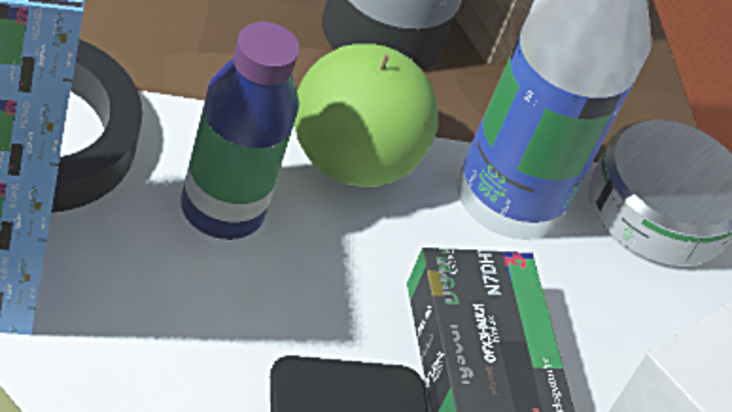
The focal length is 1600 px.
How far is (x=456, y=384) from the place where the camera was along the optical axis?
30.58 inches

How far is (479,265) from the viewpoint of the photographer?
2.718ft

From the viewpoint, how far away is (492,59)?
0.975 metres

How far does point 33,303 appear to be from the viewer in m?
0.752

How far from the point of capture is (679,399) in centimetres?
74.8

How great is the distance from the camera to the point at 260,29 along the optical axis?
769 millimetres

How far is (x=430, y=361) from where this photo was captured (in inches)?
31.78
